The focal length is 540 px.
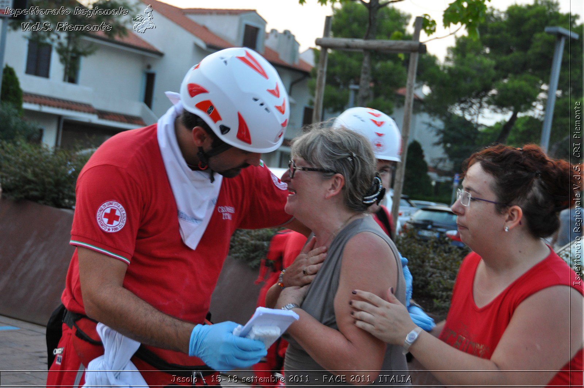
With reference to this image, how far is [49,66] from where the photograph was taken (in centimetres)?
2366

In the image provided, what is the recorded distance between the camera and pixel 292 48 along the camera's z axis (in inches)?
1187

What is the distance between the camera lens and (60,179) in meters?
7.03

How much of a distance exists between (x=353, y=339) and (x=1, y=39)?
4923mm

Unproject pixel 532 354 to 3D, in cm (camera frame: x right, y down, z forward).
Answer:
(87, 58, 194)

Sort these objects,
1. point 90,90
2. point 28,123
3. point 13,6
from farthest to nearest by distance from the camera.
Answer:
point 90,90 → point 28,123 → point 13,6

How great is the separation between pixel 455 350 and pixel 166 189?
134 cm

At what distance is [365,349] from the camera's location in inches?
77.4

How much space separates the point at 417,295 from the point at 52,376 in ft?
12.1

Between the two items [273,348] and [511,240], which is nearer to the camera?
[511,240]

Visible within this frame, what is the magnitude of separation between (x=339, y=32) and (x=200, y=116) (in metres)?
31.1

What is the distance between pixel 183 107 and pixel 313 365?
1274mm

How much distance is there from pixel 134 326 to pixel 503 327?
1.43m

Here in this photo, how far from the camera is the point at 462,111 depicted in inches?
1471

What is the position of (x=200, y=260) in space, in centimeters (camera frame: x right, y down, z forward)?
(-41, 29, 237)

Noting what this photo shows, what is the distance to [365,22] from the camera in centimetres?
3125

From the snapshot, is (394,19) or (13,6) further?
(394,19)

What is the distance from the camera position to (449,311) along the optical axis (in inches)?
101

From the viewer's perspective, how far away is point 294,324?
201 cm

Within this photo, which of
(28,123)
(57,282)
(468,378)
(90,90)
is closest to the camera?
(468,378)

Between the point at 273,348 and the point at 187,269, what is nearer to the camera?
the point at 187,269

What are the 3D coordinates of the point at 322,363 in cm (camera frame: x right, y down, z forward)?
(11, 63, 198)

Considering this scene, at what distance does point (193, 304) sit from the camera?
2344 millimetres
